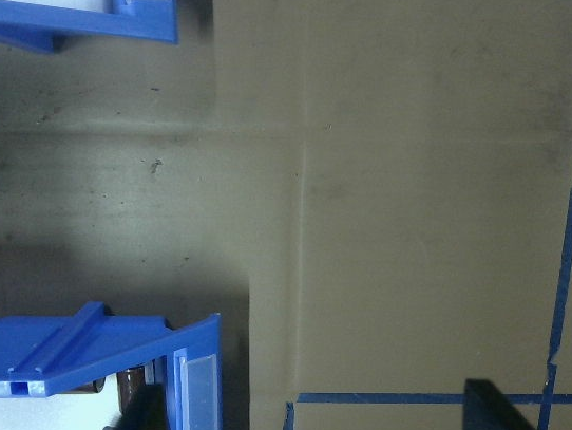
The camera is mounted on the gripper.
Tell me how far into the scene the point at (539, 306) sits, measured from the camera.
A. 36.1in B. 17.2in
B
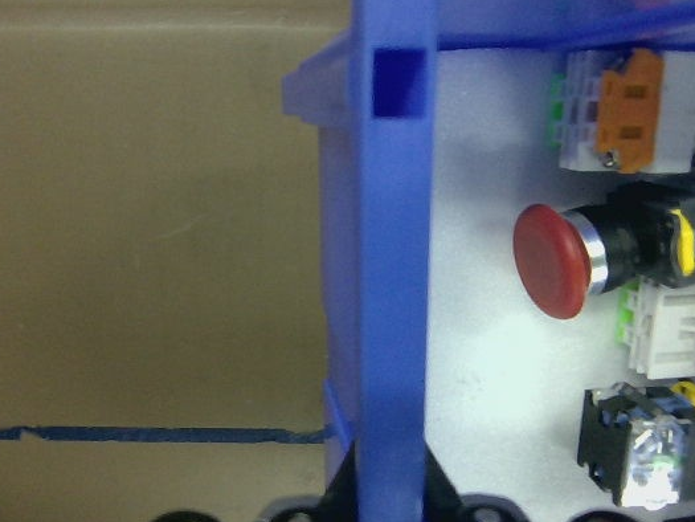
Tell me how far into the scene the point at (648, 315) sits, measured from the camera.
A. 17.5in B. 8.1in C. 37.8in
B
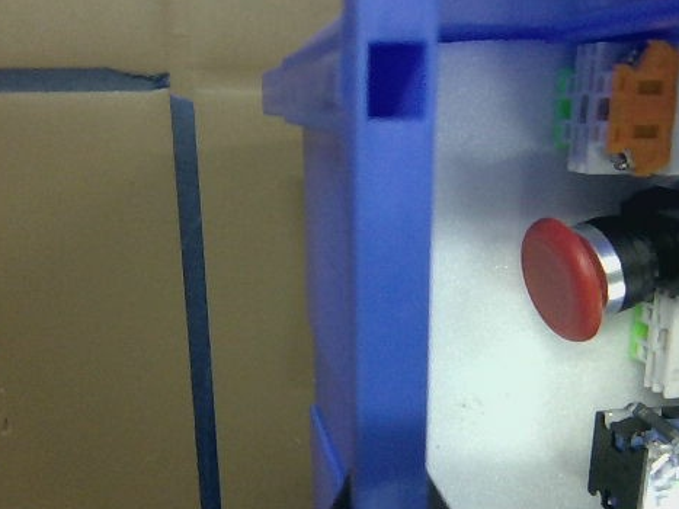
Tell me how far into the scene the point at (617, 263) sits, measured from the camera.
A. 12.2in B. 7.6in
B
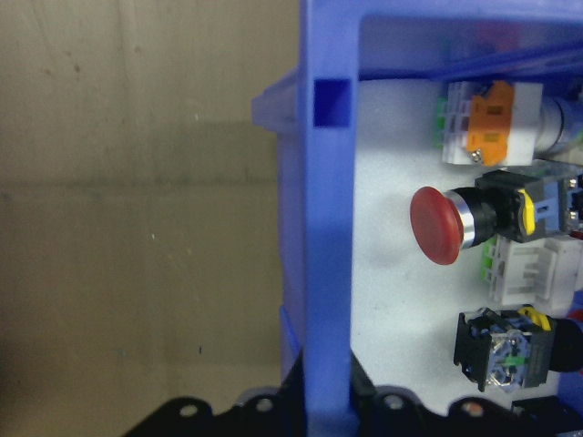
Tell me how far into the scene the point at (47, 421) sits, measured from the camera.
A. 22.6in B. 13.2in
B
